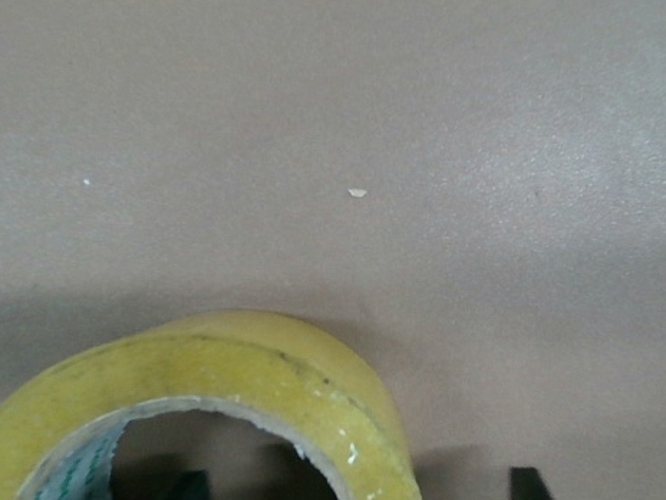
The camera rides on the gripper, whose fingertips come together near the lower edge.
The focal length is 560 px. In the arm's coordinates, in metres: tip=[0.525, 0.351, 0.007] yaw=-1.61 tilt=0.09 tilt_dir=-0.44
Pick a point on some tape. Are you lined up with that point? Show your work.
Tape: pixel (25, 494)
Going straight down, the gripper lands at: (360, 483)
Error right in the picture ≈ -0.072 m
Error up in the picture ≈ 0.016 m
Picture right, in the arm's axes = (cos(yaw), sin(yaw)) = (cos(-1.61), sin(-1.61)) = (-0.039, -0.999)
Picture up, in the arm's axes = (-sin(yaw), cos(yaw)) = (0.999, -0.039)
Move = error right · picture right + error up · picture up = -0.072 · (-0.039, -0.999) + 0.016 · (0.999, -0.039) = (0.019, 0.071) m
Target = tip + move = (0.525, 0.351) + (0.019, 0.071) = (0.544, 0.422) m
Length of the move = √(0.019² + 0.071²) = 0.073 m
Lined up (within 0.02 m)? 0.073 ≥ 0.02, so no
